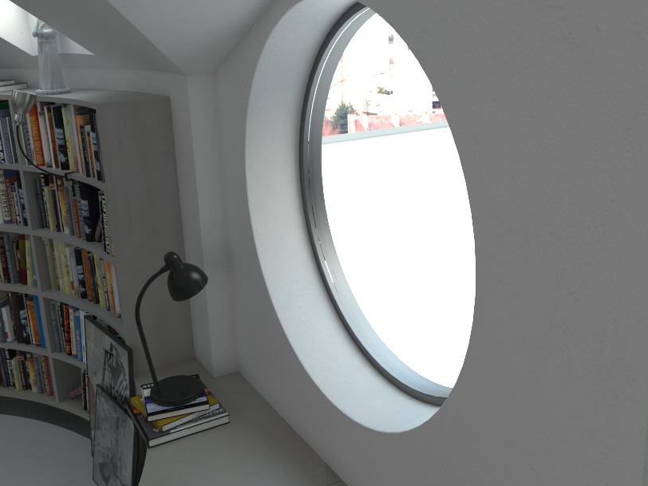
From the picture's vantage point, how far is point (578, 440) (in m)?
1.60

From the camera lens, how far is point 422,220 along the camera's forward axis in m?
20.8

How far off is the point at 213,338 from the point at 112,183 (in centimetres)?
89

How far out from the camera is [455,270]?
65.3 ft

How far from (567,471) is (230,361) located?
215 cm

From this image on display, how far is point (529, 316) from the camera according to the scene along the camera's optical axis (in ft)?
5.44

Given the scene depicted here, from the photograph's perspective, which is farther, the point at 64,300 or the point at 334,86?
the point at 334,86

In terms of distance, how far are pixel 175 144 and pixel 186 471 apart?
150 cm

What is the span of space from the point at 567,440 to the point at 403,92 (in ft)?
93.8

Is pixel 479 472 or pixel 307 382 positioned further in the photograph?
pixel 307 382

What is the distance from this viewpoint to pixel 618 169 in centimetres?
136

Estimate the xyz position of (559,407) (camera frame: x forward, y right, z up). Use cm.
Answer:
(163, 53, -37)

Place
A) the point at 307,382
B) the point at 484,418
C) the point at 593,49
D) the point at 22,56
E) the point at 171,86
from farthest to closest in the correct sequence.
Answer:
the point at 22,56, the point at 171,86, the point at 307,382, the point at 484,418, the point at 593,49

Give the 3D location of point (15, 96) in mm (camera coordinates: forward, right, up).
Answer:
(3352, -1484, 702)

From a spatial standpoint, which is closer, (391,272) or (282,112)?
(282,112)

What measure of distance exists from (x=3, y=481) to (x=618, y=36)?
3.88 meters

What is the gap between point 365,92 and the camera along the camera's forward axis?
2901 cm

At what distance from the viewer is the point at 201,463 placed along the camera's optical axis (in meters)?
2.86

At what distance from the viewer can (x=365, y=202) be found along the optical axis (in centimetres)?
2037

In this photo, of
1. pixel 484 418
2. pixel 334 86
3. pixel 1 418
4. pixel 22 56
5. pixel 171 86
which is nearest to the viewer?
pixel 484 418

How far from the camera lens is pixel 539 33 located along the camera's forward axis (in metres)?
1.47

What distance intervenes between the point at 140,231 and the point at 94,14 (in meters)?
1.15

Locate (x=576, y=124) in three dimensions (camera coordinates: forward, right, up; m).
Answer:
(1.43, 0.51, 0.24)
